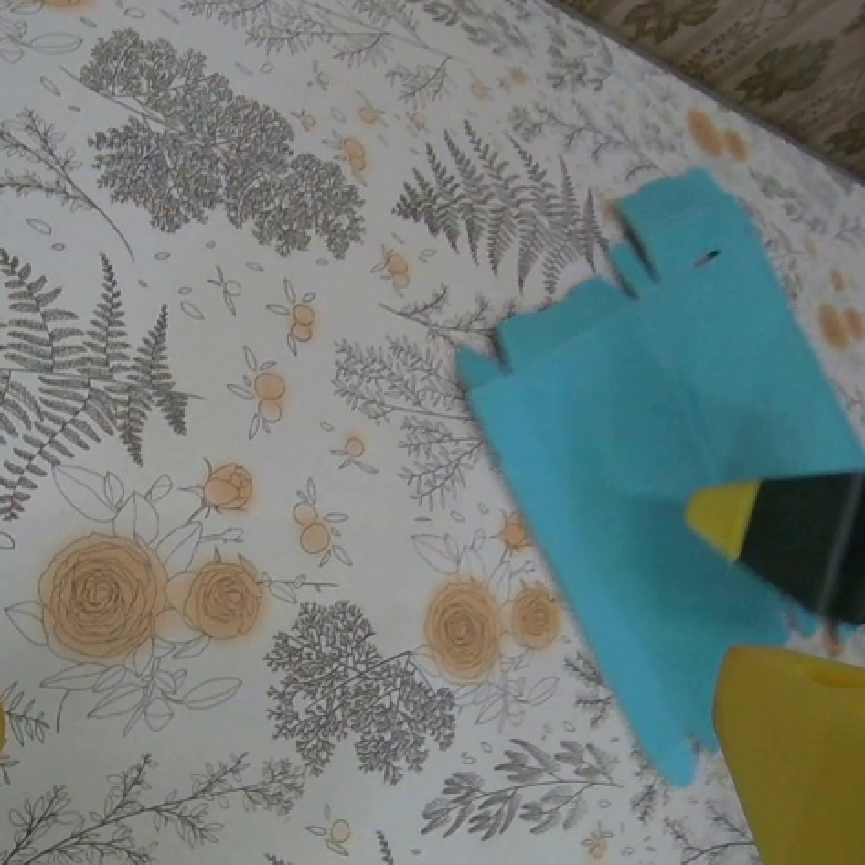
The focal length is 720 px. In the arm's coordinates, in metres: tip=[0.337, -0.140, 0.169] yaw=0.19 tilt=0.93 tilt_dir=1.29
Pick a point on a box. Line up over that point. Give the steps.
Box: at (662, 427)
Spot straight below the gripper: (93, 688)
Offset right in the image ~ 0.293 m
Offset up in the image ~ 0.133 m
Image right, in the arm's axes = (cos(yaw), sin(yaw)) = (cos(0.19), sin(0.19)) = (0.982, 0.189)
Image up, in the arm's axes = (-sin(yaw), cos(yaw)) = (-0.189, 0.982)
Move = offset right * image right + offset up * image up = 0.293 * (0.982, 0.189) + 0.133 * (-0.189, 0.982) = (0.263, 0.186) m
Goal = tip + move = (0.337, -0.140) + (0.263, 0.186) = (0.600, 0.046) m
Distance to move = sqrt(0.263**2 + 0.186**2) = 0.322 m
Lined up to begin with (within 0.02 m)? 0.322 >= 0.02, so no
